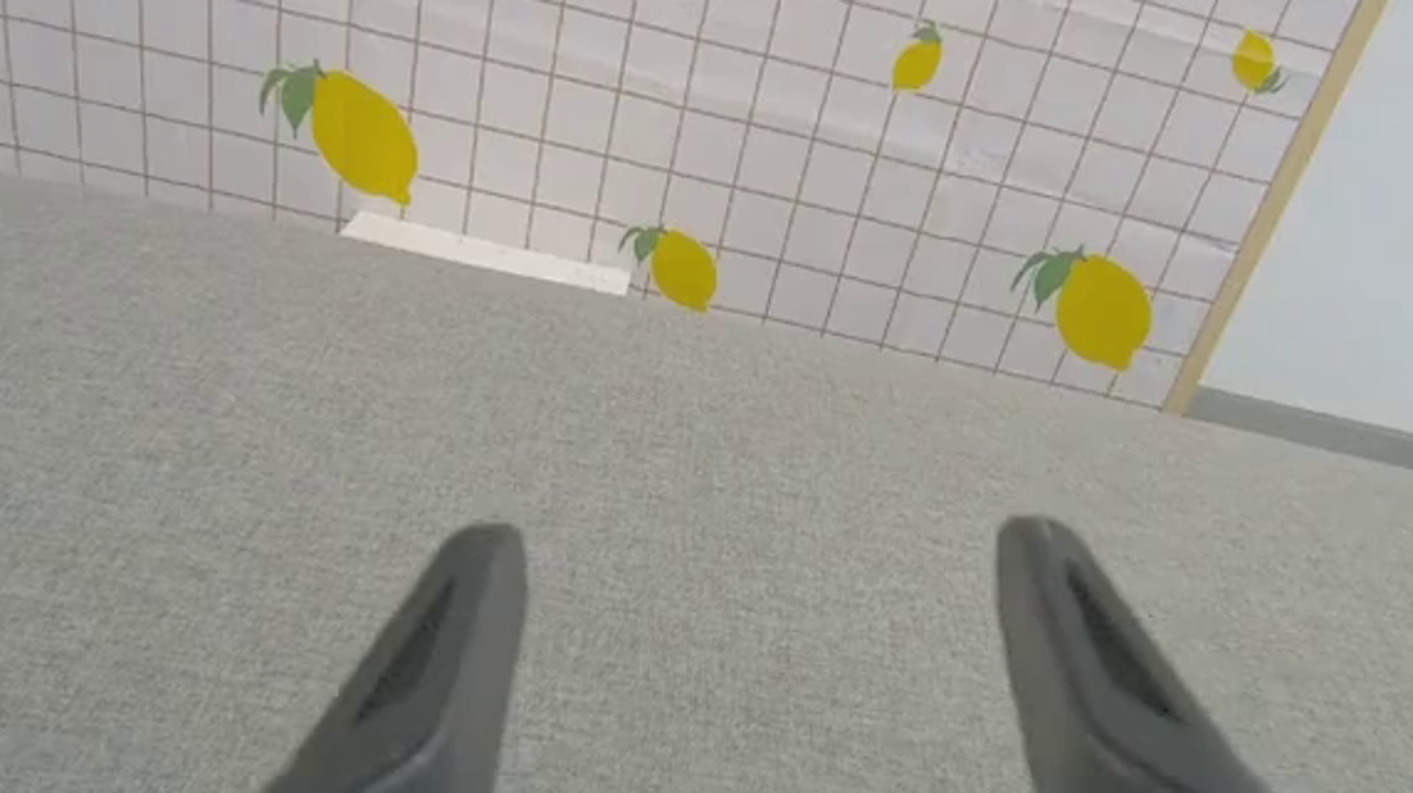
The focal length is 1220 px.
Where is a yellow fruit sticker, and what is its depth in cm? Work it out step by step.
Location: (347, 114)
Opposite edges: (278, 67), (411, 178)
Apparent size = sqrt((411 - 278)^2 + (178 - 67)^2) = 173 px
Real size: about 11.1 cm
Distance = focal length * real size / apparent size = 1220 * 11.1 / 173 = 78.3 cm
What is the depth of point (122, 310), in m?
0.335
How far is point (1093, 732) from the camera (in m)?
0.086
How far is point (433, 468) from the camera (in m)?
0.298
